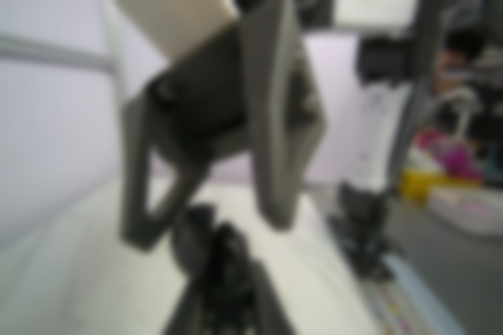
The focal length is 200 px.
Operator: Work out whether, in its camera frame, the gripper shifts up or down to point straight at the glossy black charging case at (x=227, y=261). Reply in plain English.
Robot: To line up on the glossy black charging case at (x=227, y=261), the camera view shows the gripper should go up.
